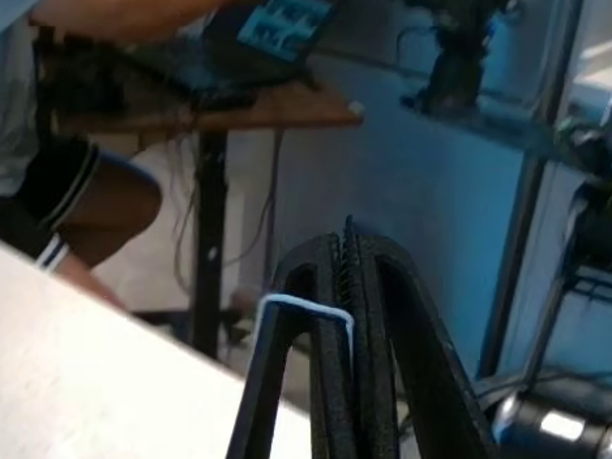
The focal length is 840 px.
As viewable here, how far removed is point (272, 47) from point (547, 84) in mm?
515

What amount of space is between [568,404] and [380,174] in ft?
2.384

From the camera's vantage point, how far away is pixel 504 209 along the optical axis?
1.640 meters

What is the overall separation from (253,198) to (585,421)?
1072mm

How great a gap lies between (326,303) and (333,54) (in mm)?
1734

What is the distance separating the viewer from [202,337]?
6.030 feet

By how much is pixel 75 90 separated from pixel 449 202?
2.509ft

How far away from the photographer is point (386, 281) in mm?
111

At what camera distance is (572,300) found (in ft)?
4.883

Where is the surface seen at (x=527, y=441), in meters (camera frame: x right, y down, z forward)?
(0.323, 0.312, 1.220)

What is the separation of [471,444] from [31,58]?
1437 millimetres

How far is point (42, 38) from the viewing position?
1.439 metres

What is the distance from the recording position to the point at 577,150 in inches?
47.62

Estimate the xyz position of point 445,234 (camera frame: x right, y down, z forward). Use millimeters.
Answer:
(284, 13, 1743)

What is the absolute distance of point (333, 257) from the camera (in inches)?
4.36

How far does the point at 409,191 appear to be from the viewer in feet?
5.804

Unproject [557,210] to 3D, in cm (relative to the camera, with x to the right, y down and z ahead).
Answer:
(47.4, -3.3, 161.3)

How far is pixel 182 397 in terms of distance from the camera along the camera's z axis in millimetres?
619
